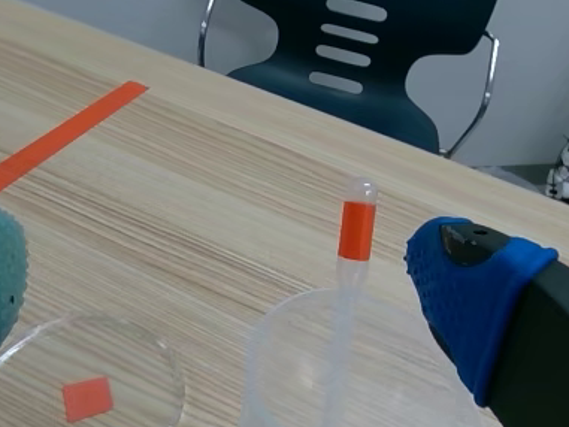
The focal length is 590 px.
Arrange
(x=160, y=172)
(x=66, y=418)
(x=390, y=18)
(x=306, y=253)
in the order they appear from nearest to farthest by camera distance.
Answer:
(x=66, y=418) < (x=306, y=253) < (x=160, y=172) < (x=390, y=18)

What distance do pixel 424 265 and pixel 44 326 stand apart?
23.3 cm

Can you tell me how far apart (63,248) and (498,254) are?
0.289 meters

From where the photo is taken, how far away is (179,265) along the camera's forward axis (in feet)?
1.131

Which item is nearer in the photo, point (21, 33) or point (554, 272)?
point (554, 272)

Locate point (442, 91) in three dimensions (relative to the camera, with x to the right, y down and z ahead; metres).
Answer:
(0.396, -0.305, 1.477)

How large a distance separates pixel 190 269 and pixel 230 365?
2.70 inches

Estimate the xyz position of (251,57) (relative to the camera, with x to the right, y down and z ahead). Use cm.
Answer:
(-7.1, -33.3, 125.6)

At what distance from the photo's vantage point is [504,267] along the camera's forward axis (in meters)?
0.097

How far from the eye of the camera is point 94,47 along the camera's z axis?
52.4cm

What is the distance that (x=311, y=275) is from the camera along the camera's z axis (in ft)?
1.178

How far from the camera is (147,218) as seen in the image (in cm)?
36.9

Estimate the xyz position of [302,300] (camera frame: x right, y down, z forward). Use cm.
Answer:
(0.6, 3.2, 21.1)

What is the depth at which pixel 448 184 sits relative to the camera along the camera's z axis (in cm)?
46.3

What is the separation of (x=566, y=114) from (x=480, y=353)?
5.734 ft

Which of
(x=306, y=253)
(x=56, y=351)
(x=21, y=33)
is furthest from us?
(x=21, y=33)

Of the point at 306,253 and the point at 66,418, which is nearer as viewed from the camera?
the point at 66,418

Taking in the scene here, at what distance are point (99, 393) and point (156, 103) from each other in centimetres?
26.6

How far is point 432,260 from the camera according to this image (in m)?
0.120

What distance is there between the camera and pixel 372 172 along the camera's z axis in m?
0.456

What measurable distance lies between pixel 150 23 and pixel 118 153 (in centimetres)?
85.7

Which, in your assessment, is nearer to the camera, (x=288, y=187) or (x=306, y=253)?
(x=306, y=253)

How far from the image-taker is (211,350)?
30.3cm
